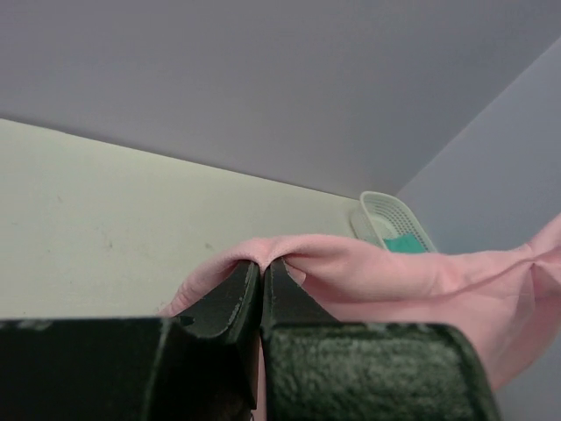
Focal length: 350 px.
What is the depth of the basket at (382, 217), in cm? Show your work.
Real size ≈ 26.2 cm
Edge pixels: (355, 209), (431, 240)
Size in the image = √((431 - 355)² + (240 - 209)²) = 82 px
Depth = focal length × real size / size in the image = 350 × 26.2 / 82 = 111.8 cm
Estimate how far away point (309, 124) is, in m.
0.882
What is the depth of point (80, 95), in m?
0.700
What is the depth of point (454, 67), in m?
0.830
